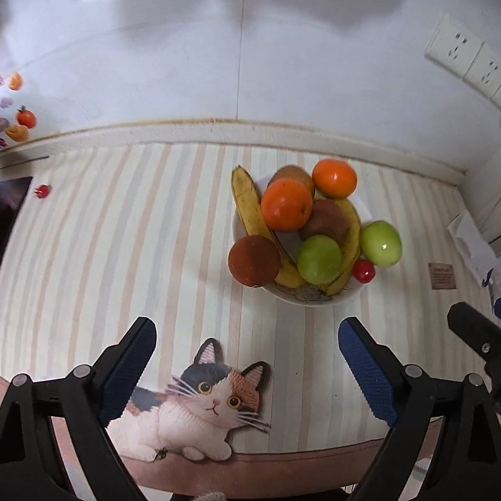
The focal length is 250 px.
- False or true: from the camera, it is false that the brown round fruit at (253, 260) is left of the small red fruit at (363, 271)?
- False
- If the brown round fruit at (253, 260) started tipping sideways toward the small red fruit at (363, 271), which side of the brown round fruit at (253, 260), left or right as the camera sees it, would need a brace?
- Right
